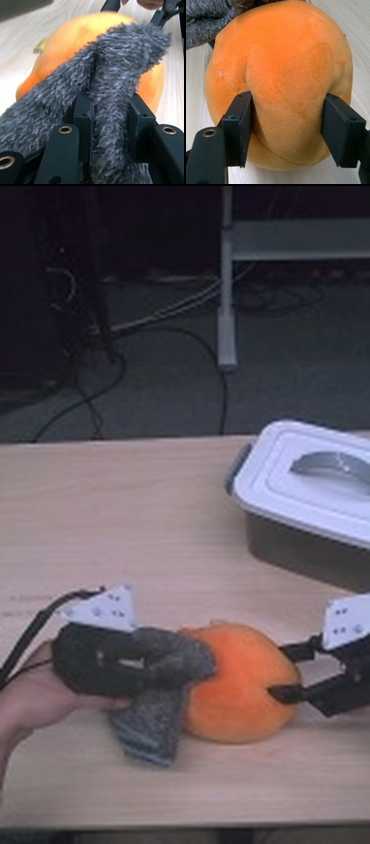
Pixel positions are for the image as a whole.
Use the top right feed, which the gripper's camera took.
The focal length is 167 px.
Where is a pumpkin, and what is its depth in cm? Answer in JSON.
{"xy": [280, 77], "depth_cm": 8.6}
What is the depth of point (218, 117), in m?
0.109
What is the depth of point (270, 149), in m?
0.092
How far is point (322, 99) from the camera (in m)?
0.088
